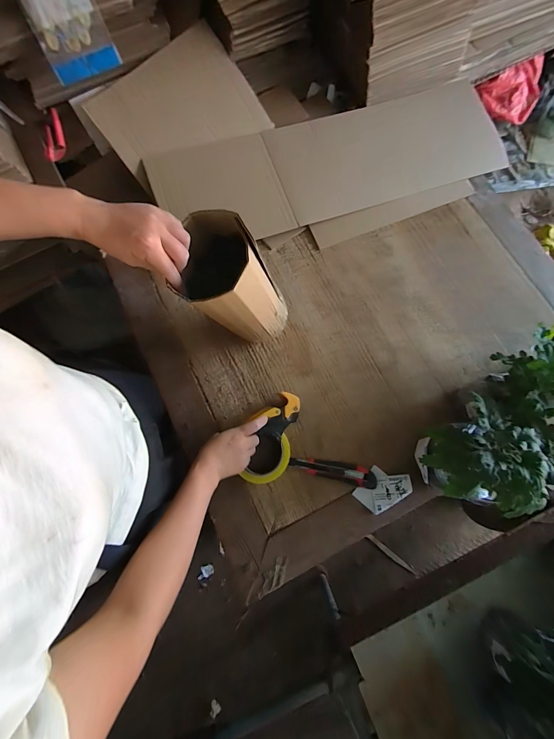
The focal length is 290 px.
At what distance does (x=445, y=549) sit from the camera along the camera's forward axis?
1.126 m

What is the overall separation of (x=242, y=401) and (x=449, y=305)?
534 millimetres

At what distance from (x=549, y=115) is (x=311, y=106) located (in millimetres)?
1295

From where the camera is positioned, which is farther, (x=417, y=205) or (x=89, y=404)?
(x=417, y=205)

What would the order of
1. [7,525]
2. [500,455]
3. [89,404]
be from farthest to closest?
[500,455], [89,404], [7,525]

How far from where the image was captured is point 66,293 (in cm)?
102.9

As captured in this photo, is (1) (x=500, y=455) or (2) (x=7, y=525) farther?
(1) (x=500, y=455)

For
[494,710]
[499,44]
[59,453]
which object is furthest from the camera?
[499,44]

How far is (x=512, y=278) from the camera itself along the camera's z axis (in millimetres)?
707

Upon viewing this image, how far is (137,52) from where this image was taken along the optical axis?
0.696 metres

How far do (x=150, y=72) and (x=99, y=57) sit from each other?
0.119m

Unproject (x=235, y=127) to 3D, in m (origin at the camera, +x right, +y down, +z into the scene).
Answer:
(-0.109, -0.629, 0.764)

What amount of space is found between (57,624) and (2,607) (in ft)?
0.099

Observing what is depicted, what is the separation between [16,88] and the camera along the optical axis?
2.202ft

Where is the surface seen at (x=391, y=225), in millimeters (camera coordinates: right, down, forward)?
(288, -365, 743)

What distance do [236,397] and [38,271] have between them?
30.63 inches

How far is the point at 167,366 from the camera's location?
2.207ft

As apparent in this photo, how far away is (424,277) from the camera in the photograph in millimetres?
709

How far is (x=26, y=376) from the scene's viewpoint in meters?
0.201

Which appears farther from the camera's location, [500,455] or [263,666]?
[263,666]

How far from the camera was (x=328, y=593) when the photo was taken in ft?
3.322

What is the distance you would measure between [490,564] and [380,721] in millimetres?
446

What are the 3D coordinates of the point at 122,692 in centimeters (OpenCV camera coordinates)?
(-13.0, 27.2, 24.7)
